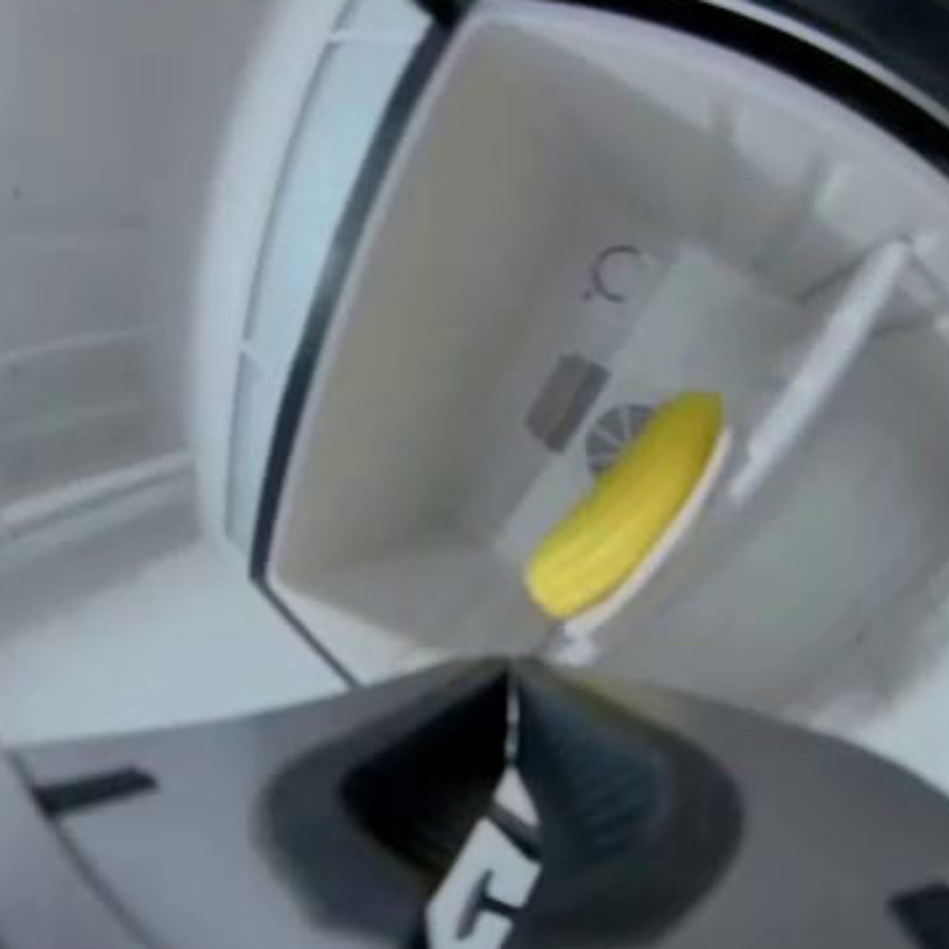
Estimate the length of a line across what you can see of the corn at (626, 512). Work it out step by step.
Real size ≈ 14.4 cm
Edges: (543, 609), (722, 402)
Size in pixels = sqrt((722 - 543)^2 + (609 - 402)^2) = 274 px
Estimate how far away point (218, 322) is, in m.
1.321
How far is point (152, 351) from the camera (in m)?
1.644
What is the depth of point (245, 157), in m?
1.028
